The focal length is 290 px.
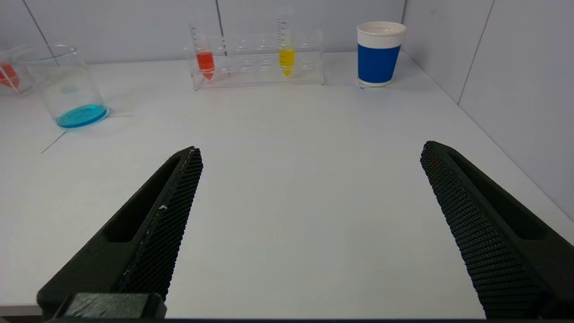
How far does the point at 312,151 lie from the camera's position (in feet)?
1.190

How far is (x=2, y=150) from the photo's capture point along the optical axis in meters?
0.401

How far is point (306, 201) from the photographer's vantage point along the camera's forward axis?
29.7 centimetres

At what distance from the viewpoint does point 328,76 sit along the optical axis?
548 millimetres

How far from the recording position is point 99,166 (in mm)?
361

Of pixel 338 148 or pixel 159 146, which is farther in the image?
pixel 159 146

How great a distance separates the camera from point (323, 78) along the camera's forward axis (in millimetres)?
529

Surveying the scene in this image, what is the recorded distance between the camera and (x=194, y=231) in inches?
10.78

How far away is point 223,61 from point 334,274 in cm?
54.0

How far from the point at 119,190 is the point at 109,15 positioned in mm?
495

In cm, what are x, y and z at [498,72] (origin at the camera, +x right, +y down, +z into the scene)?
(25.2, -11.2, 34.8)

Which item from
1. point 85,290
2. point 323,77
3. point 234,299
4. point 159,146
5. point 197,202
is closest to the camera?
point 85,290

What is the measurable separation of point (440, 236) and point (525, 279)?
0.687ft

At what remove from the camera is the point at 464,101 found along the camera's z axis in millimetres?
421

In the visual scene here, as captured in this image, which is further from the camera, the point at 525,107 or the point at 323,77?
the point at 323,77

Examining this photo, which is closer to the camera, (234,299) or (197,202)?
(234,299)

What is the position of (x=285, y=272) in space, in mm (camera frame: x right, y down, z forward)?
(-3, 86, 235)

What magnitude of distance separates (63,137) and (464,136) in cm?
55.7

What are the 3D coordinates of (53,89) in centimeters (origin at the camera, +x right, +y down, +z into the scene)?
(-32.8, -10.6, 40.2)

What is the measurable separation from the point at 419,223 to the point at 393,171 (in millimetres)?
76

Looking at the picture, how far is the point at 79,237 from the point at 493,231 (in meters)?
0.325

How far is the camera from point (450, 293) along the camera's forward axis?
0.704ft

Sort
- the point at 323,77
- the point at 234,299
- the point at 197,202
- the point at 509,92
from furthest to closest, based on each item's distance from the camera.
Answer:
the point at 323,77, the point at 509,92, the point at 197,202, the point at 234,299
